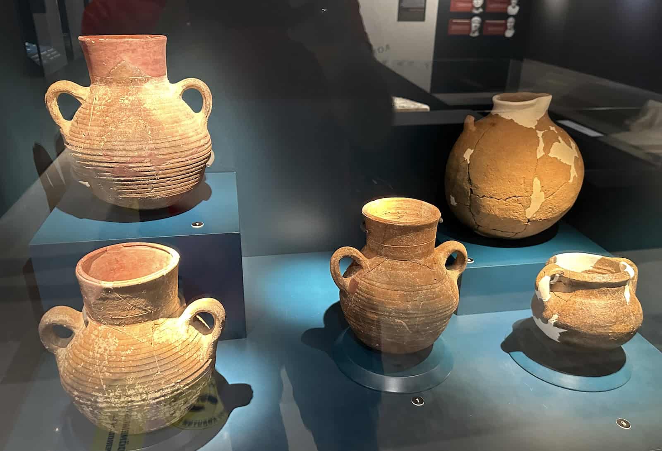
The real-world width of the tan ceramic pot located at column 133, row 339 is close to 0.207 metres.
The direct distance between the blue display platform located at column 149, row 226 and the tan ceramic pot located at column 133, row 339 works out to 0.205 metres.
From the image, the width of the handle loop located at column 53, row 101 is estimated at 0.047 metres.
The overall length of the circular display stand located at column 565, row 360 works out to 0.174 metres.
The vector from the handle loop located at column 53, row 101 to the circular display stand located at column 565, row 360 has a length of 0.748 metres.
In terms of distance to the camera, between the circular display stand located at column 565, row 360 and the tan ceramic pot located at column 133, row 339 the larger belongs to the circular display stand.
